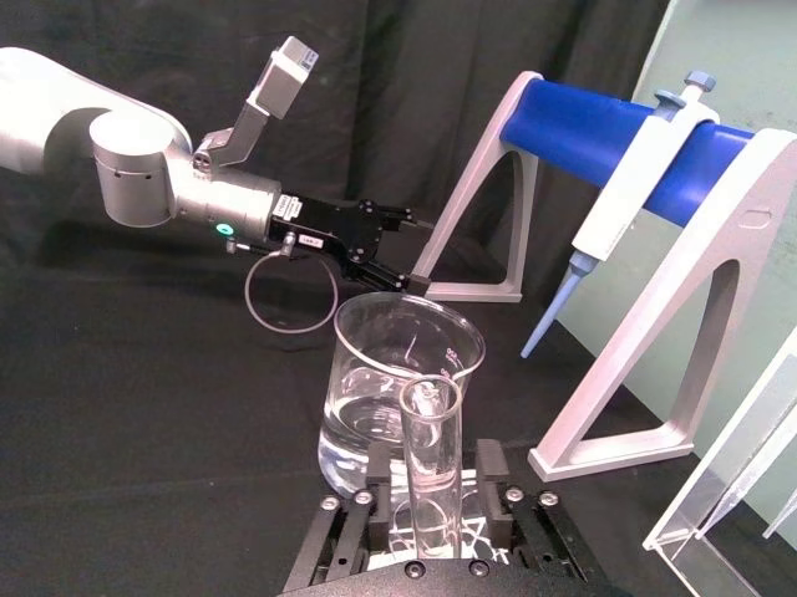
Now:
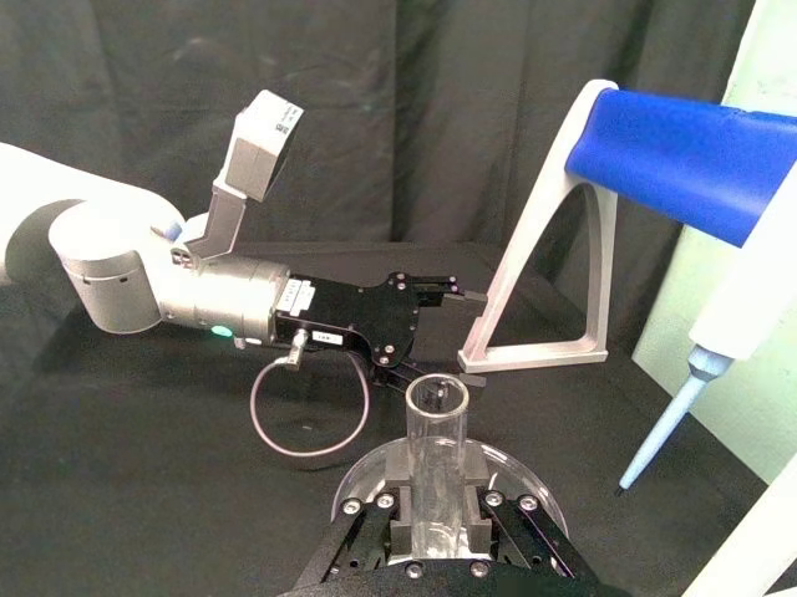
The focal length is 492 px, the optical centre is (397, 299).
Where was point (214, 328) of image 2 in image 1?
[219, 226]
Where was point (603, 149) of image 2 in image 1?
[528, 122]
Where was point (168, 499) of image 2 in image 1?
[171, 361]
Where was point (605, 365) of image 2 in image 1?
[521, 306]
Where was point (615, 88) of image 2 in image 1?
[541, 79]
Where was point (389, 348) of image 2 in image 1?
[360, 251]
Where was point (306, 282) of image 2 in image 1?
[295, 198]
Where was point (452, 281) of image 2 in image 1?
[408, 212]
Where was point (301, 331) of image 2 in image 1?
[291, 233]
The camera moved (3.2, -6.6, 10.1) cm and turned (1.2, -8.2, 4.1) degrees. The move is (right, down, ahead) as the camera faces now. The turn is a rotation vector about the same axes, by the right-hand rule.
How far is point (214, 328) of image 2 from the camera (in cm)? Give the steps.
Match in image 1: (219, 226)
Lens distortion: small
Corrected for the turn = (219, 226) rotated by (-1.2, 8.2, -4.1) degrees = (291, 249)
Parallax in y = 249 - 328 = -79 px
Pixels from centre = 249 - 299 = -50 px
Depth = (focal length * move down - pixels from centre * move ahead) / parallax = (492 * (-6.6) - (-50) * 10.1) / (-79) = (-3247.2 - (-505)) / (-79) = -2742.2 / (-79) = 34.7 cm
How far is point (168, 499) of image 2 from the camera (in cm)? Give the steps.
Match in image 1: (171, 361)
Lens distortion: small
Corrected for the turn = (171, 361) rotated by (-1.2, 8.2, -4.1) degrees = (256, 381)
Parallax in y = 381 - 499 = -118 px
Pixels from centre = 381 - 299 = 82 px
Depth = (focal length * move down - pixels from centre * move ahead) / parallax = (492 * (-6.6) - 82 * 10.1) / (-118) = (-3247.2 - 828.2) / (-118) = -4075.4 / (-118) = 34.5 cm
